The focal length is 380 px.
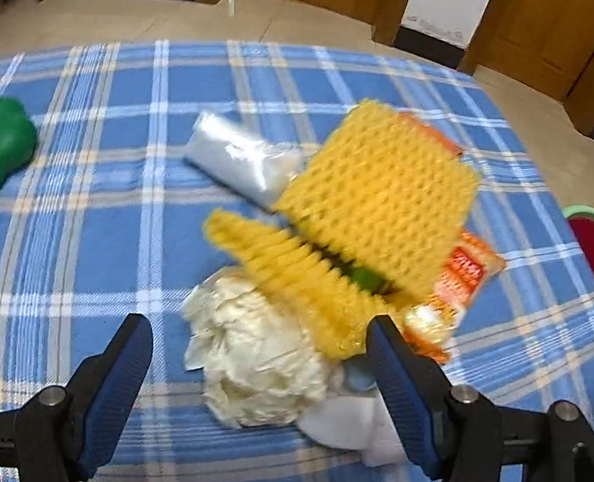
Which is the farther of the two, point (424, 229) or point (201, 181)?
point (201, 181)

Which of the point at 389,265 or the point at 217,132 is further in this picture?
the point at 217,132

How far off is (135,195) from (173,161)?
3.5 cm

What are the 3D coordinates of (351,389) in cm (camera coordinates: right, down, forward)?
(2.5, 6.5, 15.5)

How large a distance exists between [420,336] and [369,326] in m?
0.071

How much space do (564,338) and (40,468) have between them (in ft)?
0.934

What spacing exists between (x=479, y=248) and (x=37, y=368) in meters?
0.253

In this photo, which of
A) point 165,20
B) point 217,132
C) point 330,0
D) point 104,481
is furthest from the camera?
point 330,0

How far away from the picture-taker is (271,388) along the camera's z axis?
0.421ft

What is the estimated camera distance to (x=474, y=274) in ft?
0.643

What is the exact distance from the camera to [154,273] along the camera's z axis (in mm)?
182

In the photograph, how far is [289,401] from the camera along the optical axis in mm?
134

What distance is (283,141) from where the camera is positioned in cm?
25.4

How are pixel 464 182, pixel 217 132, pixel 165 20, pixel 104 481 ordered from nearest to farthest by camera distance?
pixel 104 481, pixel 464 182, pixel 217 132, pixel 165 20

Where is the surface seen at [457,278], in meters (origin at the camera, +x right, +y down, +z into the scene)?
(0.088, 0.021, 0.192)

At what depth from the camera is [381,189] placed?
0.171 meters

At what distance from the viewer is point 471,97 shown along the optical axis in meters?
0.355

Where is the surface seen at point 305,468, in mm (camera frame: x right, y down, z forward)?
(6, 102, 146)

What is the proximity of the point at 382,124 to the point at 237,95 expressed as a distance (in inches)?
5.62

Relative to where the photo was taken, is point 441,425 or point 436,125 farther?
point 436,125

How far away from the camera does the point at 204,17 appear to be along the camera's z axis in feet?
4.713

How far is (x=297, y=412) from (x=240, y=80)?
0.825ft

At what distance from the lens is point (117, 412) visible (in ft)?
0.263
